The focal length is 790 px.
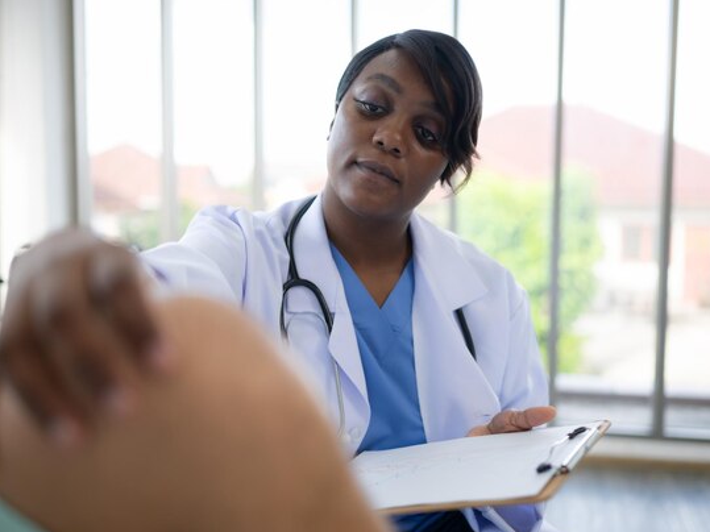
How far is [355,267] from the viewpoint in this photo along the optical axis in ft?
3.74

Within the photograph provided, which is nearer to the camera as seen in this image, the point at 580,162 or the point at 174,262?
the point at 174,262

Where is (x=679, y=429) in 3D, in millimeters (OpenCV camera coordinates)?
(1140, 577, 2753)

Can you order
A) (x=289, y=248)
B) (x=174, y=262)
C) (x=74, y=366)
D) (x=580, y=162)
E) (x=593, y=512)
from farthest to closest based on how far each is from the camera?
(x=580, y=162) > (x=593, y=512) > (x=289, y=248) > (x=174, y=262) > (x=74, y=366)

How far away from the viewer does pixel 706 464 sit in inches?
104

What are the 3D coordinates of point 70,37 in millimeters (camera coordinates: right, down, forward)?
(-1093, -878, 3055)

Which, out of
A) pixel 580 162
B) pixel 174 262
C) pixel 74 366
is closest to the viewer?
pixel 74 366

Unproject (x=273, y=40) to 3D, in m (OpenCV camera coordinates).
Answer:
(-0.30, -0.83, 2.90)

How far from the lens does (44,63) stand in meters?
2.90

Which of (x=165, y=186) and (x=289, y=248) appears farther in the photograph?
(x=165, y=186)

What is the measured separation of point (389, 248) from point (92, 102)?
2.30 meters

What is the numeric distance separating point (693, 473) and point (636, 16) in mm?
1549

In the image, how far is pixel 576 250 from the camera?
2792 millimetres

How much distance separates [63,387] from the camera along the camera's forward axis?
1.04ft

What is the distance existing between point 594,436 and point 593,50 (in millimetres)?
2196

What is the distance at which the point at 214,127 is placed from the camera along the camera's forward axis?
2.99 metres

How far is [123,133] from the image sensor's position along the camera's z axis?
3.12m

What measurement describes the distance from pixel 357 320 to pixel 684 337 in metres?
2.07

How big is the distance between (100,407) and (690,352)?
2807 millimetres

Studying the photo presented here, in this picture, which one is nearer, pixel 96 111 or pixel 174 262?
pixel 174 262

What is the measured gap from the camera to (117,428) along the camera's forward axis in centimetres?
33

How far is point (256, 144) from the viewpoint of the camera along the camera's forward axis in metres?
2.92

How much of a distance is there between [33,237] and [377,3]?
4.94 feet
